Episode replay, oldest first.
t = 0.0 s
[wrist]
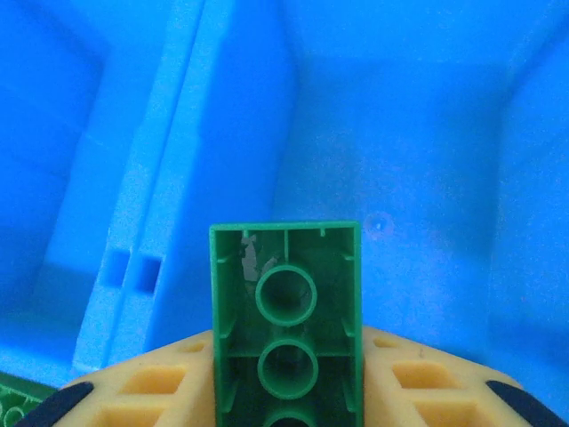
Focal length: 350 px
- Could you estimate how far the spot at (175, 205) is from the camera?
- Roughly 4.2 inches.
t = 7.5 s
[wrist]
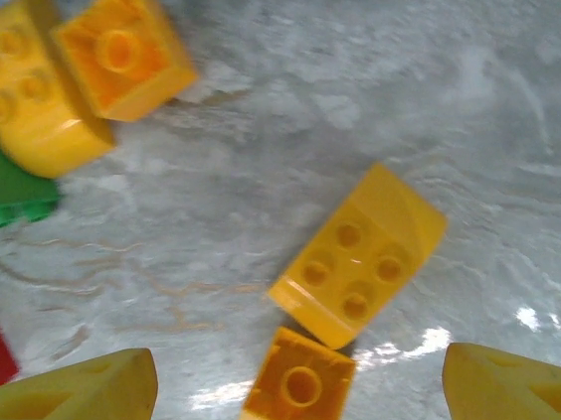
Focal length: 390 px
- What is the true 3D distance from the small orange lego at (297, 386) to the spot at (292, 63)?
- Around 4.5 inches, point to point.
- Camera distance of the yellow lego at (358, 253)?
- About 4.8 inches.
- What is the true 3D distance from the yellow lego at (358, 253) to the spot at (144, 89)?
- About 3.5 inches, straight-line.
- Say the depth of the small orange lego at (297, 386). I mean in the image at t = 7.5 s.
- About 5.2 inches from the camera.
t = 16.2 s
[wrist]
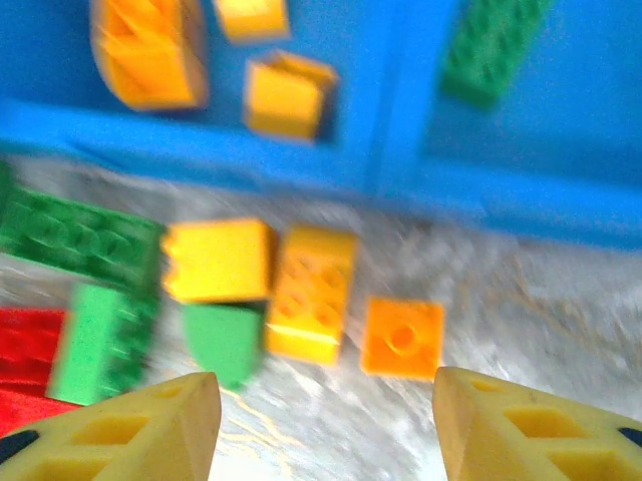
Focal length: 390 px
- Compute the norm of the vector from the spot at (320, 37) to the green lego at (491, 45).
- It's about 3.3 inches.
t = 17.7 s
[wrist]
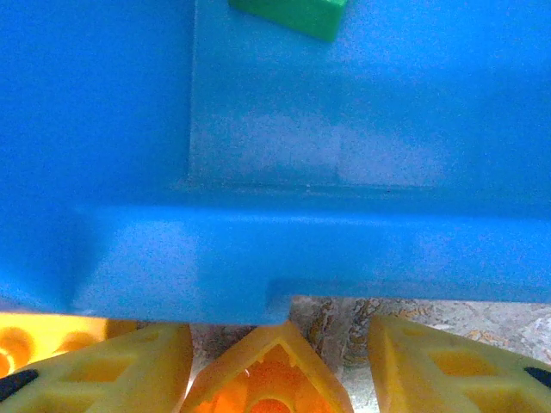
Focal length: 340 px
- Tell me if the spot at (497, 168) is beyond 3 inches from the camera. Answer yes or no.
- Yes.
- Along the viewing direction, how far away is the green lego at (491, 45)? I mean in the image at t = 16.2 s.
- Around 7.0 inches.
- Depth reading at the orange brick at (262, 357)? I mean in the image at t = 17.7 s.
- Its depth is about 3.4 inches.
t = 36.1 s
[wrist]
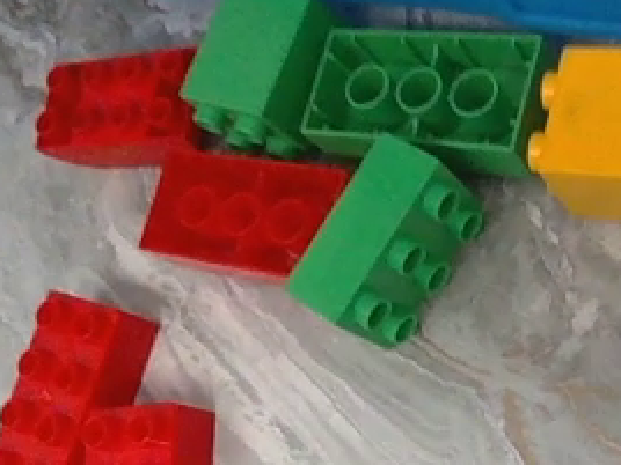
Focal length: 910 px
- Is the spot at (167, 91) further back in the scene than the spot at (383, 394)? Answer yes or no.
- Yes.
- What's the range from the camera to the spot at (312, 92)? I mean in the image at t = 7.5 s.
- It's roughly 5.4 inches from the lens.
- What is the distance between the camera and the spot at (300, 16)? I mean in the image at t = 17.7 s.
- The spot at (300, 16) sits about 3.6 inches away.
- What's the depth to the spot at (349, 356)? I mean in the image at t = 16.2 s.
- The depth is 7.3 inches.
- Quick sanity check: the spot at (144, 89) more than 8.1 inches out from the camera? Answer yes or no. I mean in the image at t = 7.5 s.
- No.
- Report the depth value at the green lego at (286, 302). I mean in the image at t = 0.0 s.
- About 3.3 inches from the camera.
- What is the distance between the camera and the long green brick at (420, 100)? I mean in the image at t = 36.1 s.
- Its depth is about 9.9 inches.
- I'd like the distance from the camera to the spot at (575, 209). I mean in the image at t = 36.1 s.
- Around 8.9 inches.
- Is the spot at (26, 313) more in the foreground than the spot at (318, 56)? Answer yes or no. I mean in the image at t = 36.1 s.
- No.
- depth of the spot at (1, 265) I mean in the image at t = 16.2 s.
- I'd estimate 7.8 inches.
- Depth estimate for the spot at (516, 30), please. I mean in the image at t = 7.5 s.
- Estimated at 4.8 inches.
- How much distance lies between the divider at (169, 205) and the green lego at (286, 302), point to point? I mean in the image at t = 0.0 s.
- My estimate is 1.9 inches.
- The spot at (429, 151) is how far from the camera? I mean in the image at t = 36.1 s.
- It's about 9.4 inches away.
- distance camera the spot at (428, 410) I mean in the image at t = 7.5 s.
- Approximately 5.6 inches.
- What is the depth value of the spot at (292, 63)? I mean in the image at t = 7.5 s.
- Roughly 5.4 inches from the viewpoint.
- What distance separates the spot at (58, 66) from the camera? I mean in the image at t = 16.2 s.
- Looks like 6.9 inches.
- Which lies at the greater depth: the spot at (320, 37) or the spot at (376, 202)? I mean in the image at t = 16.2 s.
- I'd go with the spot at (320, 37).
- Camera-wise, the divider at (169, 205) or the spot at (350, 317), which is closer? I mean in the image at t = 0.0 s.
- Looks like the spot at (350, 317).
